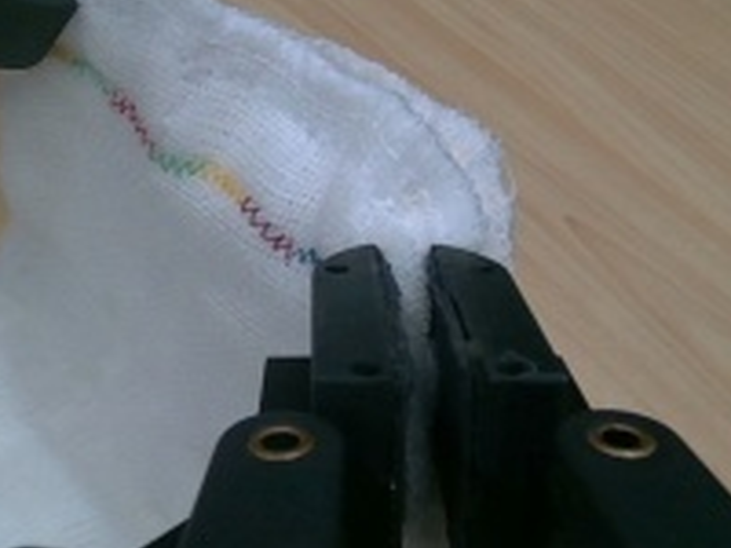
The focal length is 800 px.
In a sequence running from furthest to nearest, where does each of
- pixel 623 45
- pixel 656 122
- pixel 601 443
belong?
pixel 623 45
pixel 656 122
pixel 601 443

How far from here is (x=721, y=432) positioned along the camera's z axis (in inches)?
8.68

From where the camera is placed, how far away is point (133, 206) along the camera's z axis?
12.6 centimetres

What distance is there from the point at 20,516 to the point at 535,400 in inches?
5.90

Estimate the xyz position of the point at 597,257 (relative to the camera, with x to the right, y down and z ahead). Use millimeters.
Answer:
(73, -5, 253)

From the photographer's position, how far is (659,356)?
23.3 centimetres

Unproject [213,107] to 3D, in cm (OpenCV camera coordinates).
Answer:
(-2.1, -2.4, 11.1)

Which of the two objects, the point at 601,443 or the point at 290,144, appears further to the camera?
the point at 290,144

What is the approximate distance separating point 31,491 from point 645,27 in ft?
0.950

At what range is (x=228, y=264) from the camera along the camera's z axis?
4.23 inches

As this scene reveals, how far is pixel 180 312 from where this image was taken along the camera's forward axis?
12.5cm

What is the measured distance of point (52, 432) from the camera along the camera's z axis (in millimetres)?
190

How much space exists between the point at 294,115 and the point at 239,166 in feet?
0.033

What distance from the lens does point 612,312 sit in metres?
0.240

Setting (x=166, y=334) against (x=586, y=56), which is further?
(x=586, y=56)

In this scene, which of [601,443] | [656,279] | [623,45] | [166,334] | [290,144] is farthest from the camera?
[623,45]

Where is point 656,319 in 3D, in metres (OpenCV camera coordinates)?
(0.087, 0.014, 0.241)

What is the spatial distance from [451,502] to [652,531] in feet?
0.087

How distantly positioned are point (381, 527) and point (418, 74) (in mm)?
241

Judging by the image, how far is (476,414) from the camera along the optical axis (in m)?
0.074

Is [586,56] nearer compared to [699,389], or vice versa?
[699,389]

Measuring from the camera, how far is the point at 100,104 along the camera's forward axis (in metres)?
0.126

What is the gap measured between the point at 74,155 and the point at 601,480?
0.106 m
